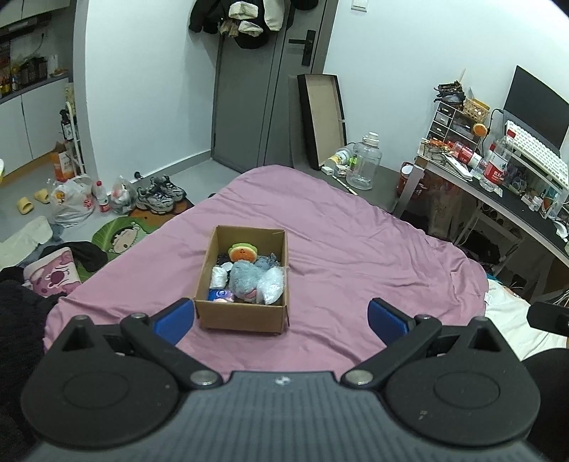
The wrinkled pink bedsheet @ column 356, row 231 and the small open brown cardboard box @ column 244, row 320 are 45.2 centimetres apart.
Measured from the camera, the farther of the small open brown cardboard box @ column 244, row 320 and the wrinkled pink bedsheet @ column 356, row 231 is the wrinkled pink bedsheet.
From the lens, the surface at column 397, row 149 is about 118.1 centimetres away.
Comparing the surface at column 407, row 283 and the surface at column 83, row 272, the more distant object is the surface at column 83, row 272.
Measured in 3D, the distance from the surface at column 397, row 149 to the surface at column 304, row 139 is 49.9 centimetres.
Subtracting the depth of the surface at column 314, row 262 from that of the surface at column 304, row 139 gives 42.4 centimetres.
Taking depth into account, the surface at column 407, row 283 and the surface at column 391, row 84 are 95.7 centimetres apart.
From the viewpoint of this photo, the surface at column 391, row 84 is 102.7 centimetres away.
